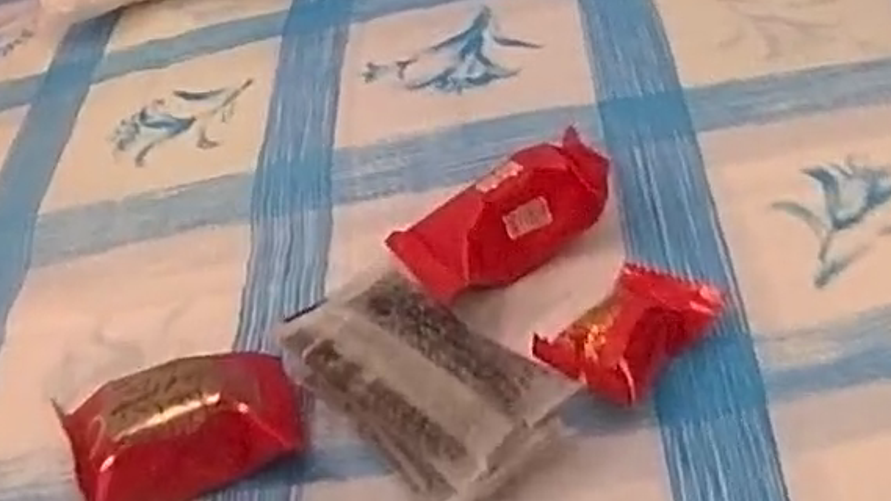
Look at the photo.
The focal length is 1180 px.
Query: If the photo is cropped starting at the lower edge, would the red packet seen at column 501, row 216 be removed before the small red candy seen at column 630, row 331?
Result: no
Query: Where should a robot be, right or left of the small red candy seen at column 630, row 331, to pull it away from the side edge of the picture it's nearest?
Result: left
